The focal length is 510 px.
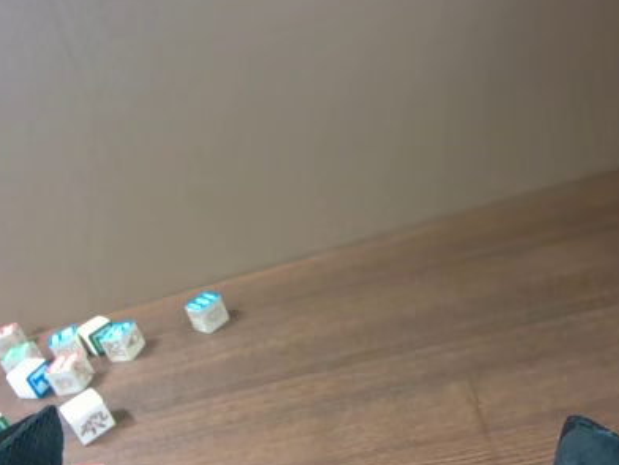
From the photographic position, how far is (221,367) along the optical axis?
1.564ft

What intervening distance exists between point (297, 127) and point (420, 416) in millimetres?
357

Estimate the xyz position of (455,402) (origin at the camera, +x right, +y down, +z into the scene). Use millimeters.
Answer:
(103, 119, 355)

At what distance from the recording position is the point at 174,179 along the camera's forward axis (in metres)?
0.61

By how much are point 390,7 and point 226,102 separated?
0.20 m

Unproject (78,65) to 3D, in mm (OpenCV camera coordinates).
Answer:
(-250, -180, 557)

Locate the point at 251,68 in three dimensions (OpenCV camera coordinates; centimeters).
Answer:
(-6.3, -17.8, 56.6)

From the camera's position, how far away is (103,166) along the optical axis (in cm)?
59.9

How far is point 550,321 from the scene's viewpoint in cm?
40.6

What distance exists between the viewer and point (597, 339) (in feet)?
1.22

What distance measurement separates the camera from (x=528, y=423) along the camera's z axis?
1.052 ft

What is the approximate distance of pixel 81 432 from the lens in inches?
16.58

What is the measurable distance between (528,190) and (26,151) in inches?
23.56

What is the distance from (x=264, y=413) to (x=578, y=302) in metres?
0.27

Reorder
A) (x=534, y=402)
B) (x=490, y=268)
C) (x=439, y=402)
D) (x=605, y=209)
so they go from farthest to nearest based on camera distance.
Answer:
(x=605, y=209) > (x=490, y=268) > (x=439, y=402) > (x=534, y=402)

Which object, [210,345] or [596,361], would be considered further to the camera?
[210,345]

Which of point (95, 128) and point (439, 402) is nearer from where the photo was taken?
point (439, 402)

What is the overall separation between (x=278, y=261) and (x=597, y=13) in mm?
457

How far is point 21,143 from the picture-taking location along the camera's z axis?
0.58 meters

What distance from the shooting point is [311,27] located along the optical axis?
553 mm

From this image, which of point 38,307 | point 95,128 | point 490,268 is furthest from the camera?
point 38,307

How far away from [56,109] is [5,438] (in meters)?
0.57

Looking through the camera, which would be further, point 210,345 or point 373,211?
point 373,211
